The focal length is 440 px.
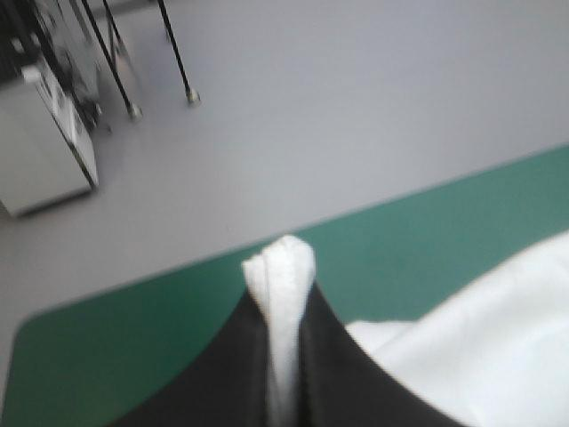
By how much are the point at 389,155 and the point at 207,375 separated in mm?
2043

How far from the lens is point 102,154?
2409 mm

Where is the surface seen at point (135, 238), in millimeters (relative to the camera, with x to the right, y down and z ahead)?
(-632, 205, 1922)

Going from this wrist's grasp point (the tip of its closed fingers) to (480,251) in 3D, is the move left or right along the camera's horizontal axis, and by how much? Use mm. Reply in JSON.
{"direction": "right", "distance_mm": 302}

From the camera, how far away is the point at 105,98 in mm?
2825

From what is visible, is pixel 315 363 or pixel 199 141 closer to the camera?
pixel 315 363

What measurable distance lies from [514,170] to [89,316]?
0.755 m

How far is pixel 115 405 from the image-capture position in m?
0.586

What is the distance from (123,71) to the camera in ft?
9.974

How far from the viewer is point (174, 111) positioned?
102.44 inches

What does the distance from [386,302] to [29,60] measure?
1872 millimetres

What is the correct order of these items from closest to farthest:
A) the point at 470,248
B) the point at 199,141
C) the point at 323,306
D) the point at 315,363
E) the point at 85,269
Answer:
the point at 315,363
the point at 323,306
the point at 470,248
the point at 85,269
the point at 199,141

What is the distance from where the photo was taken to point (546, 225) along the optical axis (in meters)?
0.693

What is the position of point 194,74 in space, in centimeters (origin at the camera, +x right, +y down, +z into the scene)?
(-56.5, -76.8, 288.0)

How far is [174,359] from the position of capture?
62.0 centimetres

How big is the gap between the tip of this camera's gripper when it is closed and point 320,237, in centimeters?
62.3

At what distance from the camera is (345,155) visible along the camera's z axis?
6.861ft

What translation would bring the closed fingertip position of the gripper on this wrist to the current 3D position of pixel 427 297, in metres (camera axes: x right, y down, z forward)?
(0.208, 0.120, 0.513)

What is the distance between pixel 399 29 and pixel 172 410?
10.277ft

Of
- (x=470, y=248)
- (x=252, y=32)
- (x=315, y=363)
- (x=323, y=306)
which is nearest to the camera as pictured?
(x=315, y=363)

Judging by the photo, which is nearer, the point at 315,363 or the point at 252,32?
the point at 315,363

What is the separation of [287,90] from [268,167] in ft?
2.233

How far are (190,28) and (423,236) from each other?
3105 millimetres

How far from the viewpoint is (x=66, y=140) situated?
2.008 meters

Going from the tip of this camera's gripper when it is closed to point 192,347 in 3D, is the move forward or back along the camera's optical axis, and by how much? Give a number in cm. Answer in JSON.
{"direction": "forward", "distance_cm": 51.0}

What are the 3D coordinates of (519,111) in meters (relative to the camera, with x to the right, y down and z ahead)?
(1.146, -0.385, 2.132)

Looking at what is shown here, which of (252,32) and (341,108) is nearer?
(341,108)
